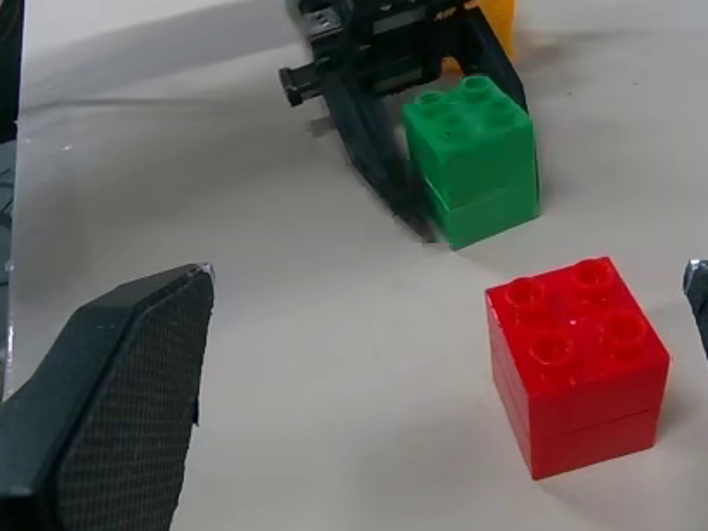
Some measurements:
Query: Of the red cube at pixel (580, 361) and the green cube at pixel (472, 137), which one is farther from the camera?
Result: green cube
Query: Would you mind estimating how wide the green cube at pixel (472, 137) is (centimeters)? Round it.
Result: 4
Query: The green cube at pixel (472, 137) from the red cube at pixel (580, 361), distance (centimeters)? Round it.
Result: 8
